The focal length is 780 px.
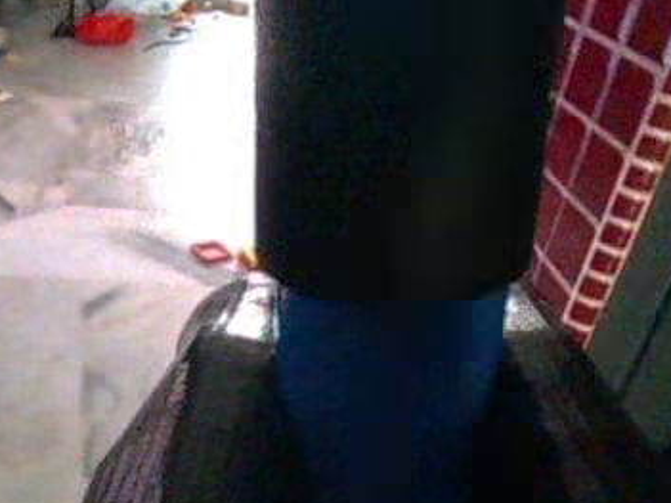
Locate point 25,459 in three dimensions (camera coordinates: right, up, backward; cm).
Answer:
(-43.6, -29.3, -106.9)

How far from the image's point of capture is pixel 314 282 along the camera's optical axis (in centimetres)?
6.1

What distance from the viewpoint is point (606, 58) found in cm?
50.1

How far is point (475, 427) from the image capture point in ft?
0.233

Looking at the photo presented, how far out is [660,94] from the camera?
458mm

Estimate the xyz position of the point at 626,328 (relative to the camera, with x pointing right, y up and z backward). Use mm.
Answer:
(177, -47, -487)

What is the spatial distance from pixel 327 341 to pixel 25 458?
113.5 centimetres

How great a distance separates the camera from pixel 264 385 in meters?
0.070

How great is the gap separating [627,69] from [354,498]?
1.532 ft

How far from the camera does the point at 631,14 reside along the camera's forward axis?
18.91 inches

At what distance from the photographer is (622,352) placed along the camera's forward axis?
49.2cm

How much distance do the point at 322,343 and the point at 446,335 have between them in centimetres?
1.0

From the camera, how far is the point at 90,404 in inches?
46.85

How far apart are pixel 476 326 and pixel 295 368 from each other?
1.6 cm

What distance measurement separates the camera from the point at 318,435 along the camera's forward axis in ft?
0.223

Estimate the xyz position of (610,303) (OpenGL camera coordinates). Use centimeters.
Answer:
(17.1, -3.2, -49.8)
